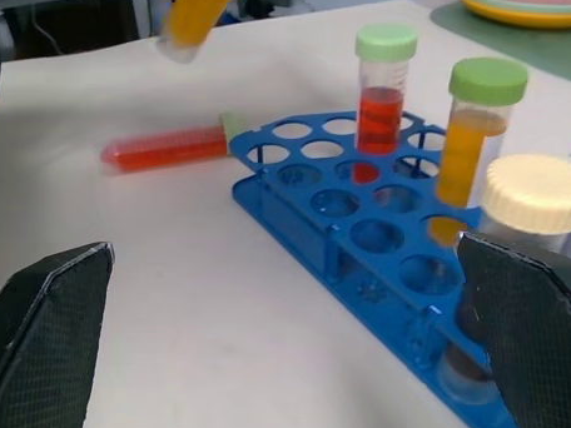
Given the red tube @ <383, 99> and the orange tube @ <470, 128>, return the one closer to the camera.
The orange tube, it seems.
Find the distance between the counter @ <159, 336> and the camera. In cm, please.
Looks like 26.2 cm.
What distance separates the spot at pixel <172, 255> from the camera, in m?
It's about 0.314 m away.
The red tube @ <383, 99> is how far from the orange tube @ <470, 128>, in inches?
My estimate is 2.5 in.
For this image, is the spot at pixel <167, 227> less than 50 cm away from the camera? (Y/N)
Y.
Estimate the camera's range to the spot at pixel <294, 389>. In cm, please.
Approximately 23.7 cm.
